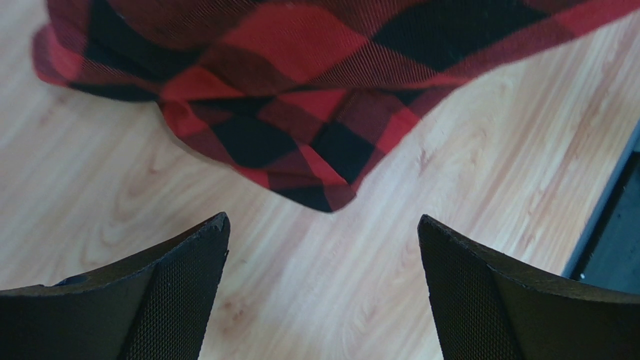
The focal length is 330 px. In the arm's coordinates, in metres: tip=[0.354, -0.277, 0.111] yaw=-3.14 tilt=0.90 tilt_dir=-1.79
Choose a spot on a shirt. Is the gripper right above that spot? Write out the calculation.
Shirt: at (300, 142)
Going straight down, the gripper lands at: (288, 207)
Gap right in the image ≈ 0.006 m
Gap up in the image ≈ 0.047 m
Image right, in the arm's axes = (cos(yaw), sin(yaw)) = (cos(-3.14), sin(-3.14)) = (-1.000, -0.002)
Image up, in the arm's axes = (-sin(yaw), cos(yaw)) = (0.002, -1.000)
Move = gap right × image right + gap up × image up = 0.006 × (-1.000, -0.002) + 0.047 × (0.002, -1.000) = (-0.006, -0.047) m
Target = tip + move = (0.354, -0.277) + (-0.006, -0.047) = (0.348, -0.324) m
Length of the move = √((-0.006)² + (-0.047)²) = 0.047 m
Lined up (within 0.02 m)? 0.047 ≥ 0.02, so no
